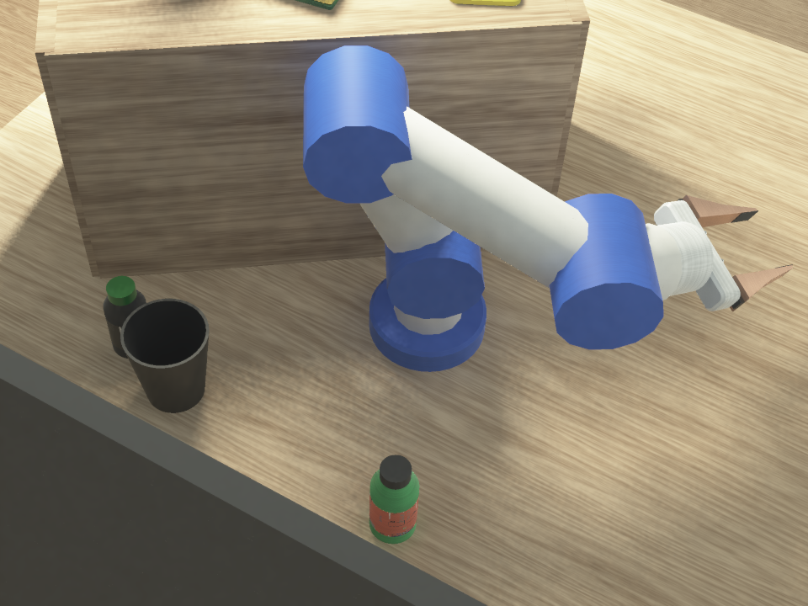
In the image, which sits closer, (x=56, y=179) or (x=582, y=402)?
(x=582, y=402)

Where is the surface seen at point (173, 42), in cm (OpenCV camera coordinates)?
(-22.0, -24.9, 116.2)

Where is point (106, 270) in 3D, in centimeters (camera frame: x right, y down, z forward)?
(-34.0, -3.7, 139.1)

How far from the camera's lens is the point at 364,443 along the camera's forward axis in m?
1.273

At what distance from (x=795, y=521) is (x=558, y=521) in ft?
0.792

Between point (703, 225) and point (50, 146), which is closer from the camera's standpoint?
point (703, 225)

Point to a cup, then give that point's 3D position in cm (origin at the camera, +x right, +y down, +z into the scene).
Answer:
(168, 344), at (-25.1, 4.4, 129.8)

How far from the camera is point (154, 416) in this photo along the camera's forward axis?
128.5 centimetres

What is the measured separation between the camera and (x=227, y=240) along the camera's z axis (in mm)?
1378

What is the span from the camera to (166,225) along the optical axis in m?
1.345

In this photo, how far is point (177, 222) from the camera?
4.411 feet

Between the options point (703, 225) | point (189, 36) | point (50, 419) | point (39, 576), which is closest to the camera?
point (50, 419)

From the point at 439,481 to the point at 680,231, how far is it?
1.145ft

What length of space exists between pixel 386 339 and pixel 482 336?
11.1cm

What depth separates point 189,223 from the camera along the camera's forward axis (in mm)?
1348

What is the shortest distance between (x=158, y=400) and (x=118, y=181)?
0.234 meters

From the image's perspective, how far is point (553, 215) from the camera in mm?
1097

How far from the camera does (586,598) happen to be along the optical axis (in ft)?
3.846
